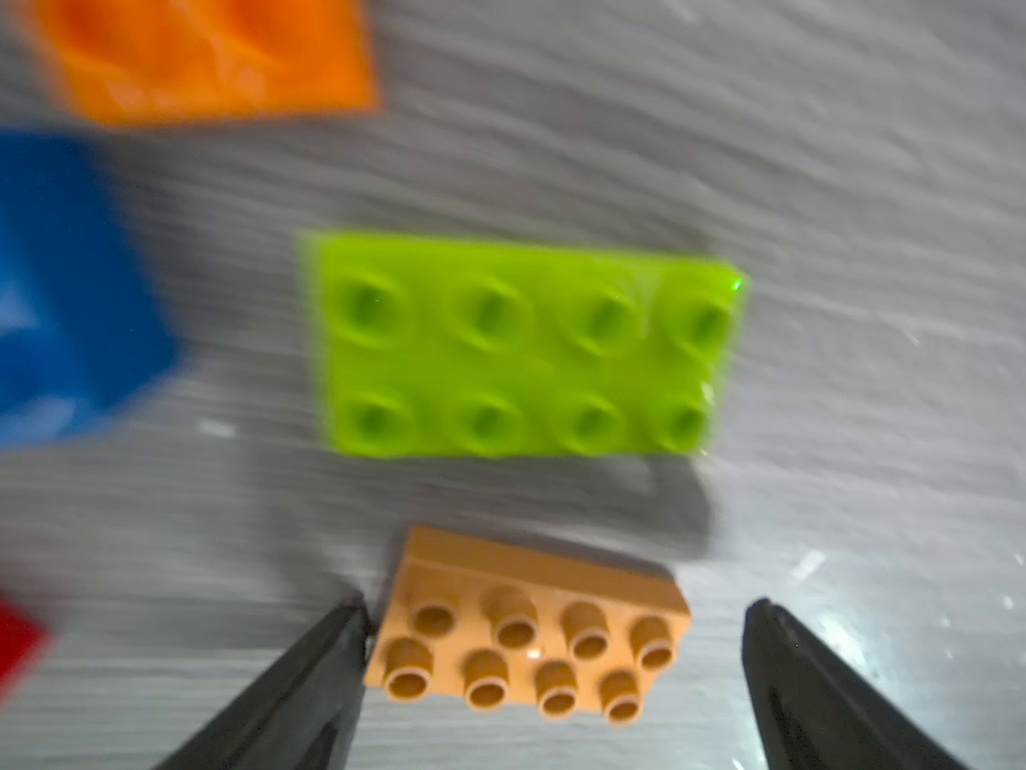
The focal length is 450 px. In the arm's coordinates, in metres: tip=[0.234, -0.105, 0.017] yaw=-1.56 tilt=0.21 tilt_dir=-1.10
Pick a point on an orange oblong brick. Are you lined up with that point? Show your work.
Orange oblong brick: at (565, 633)
Going straight down, the gripper lands at: (547, 634)
Offset right in the image ≈ 0.003 m
Offset up in the image ≈ 0.001 m
Image right, in the arm's axes = (cos(yaw), sin(yaw)) = (cos(-1.56), sin(-1.56)) = (0.011, -1.000)
Image up, in the arm's axes = (-sin(yaw), cos(yaw)) = (1.000, 0.011)
Move = offset right × image right + offset up × image up = 0.003 × (0.011, -1.000) + 0.001 × (1.000, 0.011) = (0.001, -0.003) m
Goal = tip + move = (0.234, -0.105) + (0.001, -0.003) = (0.235, -0.108) m
Length of the move = √(0.001² + (-0.003)²) = 0.003 m
Lined up (within 0.02 m)? 0.003 < 0.02, so yes
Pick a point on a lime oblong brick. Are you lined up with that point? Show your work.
Lime oblong brick: at (480, 348)
Going straight down, the gripper lands at: (547, 634)
Offset right in the image ≈ -0.011 m
Offset up in the image ≈ 0.062 m
Image right, in the arm's axes = (cos(yaw), sin(yaw)) = (cos(-1.56), sin(-1.56)) = (0.011, -1.000)
Image up, in the arm's axes = (-sin(yaw), cos(yaw)) = (1.000, 0.011)
Move = offset right × image right + offset up × image up = -0.011 × (0.011, -1.000) + 0.062 × (1.000, 0.011) = (0.062, 0.012) m
Goal = tip + move = (0.234, -0.105) + (0.062, 0.012) = (0.296, -0.093) m
Length of the move = √(0.062² + 0.012²) = 0.063 m
Lined up (within 0.02 m)? 0.063 ≥ 0.02, so no
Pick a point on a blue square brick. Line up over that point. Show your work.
Blue square brick: at (29, 329)
Going straight down, the gripper lands at: (547, 634)
Offset right in the image ≈ -0.058 m
Offset up in the image ≈ 0.070 m
Image right, in the arm's axes = (cos(yaw), sin(yaw)) = (cos(-1.56), sin(-1.56)) = (0.011, -1.000)
Image up, in the arm's axes = (-sin(yaw), cos(yaw)) = (1.000, 0.011)
Move = offset right × image right + offset up × image up = -0.058 × (0.011, -1.000) + 0.070 × (1.000, 0.011) = (0.069, 0.059) m
Goal = tip + move = (0.234, -0.105) + (0.069, 0.059) = (0.303, -0.046) m
Length of the move = √(0.069² + 0.059²) = 0.091 m
Lined up to begin with (within 0.02 m)? 0.091 ≥ 0.02, so no
